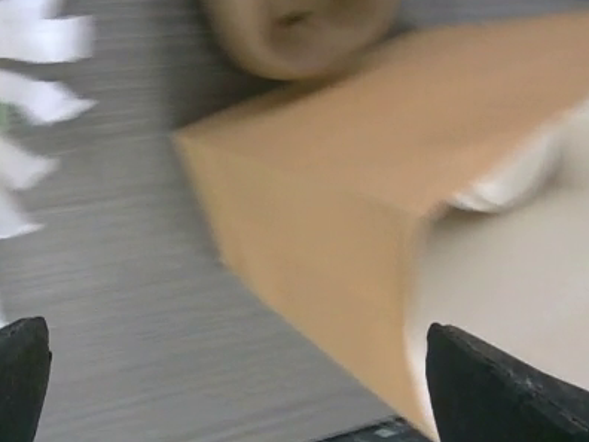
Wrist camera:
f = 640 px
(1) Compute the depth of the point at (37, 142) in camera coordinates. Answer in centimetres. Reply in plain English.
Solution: The point at (37, 142) lies at roughly 39.8 cm from the camera.
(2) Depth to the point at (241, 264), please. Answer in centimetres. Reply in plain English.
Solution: The point at (241, 264) lies at roughly 42.7 cm from the camera.
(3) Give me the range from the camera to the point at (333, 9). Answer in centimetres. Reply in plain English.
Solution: From the viewpoint of this photo, the point at (333, 9) is 42.1 cm away.
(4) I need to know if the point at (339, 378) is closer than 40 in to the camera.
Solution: yep
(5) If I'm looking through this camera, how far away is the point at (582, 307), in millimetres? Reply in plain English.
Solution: The point at (582, 307) sits 318 mm from the camera.
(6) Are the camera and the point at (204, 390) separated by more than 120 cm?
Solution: nope
